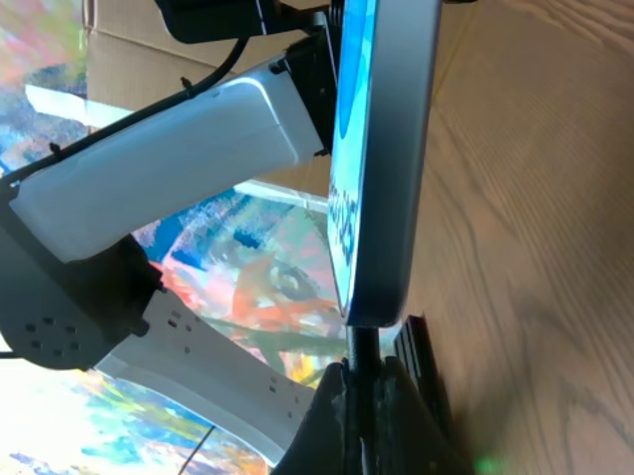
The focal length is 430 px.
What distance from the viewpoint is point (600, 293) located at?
301mm

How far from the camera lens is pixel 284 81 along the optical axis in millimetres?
234

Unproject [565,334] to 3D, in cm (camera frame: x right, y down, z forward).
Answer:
(19.9, 7.8, 32.6)

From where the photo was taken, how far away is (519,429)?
35.4 cm

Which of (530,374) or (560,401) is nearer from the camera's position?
(560,401)

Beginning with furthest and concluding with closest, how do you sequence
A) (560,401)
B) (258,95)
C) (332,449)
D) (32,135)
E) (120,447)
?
(120,447) → (32,135) → (560,401) → (258,95) → (332,449)

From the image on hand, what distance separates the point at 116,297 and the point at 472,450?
356 millimetres

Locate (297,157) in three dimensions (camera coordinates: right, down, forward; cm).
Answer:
(-1.1, -4.7, 25.5)

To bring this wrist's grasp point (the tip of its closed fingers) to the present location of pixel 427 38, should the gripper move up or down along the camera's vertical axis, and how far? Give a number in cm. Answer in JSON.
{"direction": "up", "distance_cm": 5.8}

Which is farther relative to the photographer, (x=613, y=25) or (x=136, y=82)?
(x=136, y=82)

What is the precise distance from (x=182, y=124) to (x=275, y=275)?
32.56 inches

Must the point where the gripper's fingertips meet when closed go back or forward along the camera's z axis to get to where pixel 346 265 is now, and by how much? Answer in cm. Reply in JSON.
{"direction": "back", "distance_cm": 3.1}

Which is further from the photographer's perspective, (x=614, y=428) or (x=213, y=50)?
(x=213, y=50)

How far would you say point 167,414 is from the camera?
1.483m

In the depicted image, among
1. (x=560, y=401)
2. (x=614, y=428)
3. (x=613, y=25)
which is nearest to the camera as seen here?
(x=614, y=428)

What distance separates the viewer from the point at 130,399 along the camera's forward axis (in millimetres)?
1428

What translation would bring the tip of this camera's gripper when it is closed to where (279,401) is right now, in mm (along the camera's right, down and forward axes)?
(-40, 111, 289)

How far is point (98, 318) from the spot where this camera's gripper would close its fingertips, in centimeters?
26.7

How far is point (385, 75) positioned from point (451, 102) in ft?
2.311

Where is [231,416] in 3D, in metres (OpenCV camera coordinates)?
(-0.070, 0.149, 0.362)

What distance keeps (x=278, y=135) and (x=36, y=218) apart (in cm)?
16.5

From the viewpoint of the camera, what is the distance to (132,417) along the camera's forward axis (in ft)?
4.897

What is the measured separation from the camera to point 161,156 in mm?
270

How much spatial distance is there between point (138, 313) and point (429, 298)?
392 mm

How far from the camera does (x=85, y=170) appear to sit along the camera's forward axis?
27.0 cm

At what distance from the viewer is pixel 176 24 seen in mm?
222

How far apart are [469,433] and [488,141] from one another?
346 mm
